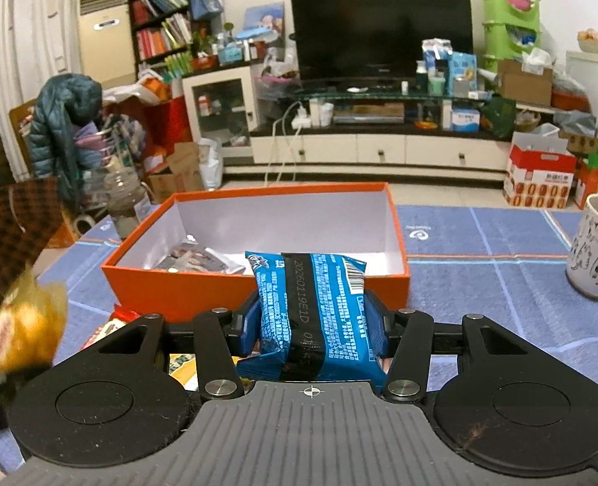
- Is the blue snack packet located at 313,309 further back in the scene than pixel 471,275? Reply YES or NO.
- NO
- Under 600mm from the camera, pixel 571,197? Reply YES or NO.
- NO
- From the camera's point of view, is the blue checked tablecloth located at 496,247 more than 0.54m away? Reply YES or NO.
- NO
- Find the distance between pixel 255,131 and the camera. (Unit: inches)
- 63.2in
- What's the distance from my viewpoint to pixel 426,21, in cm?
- 124.3cm
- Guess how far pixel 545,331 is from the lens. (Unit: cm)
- 24.9cm
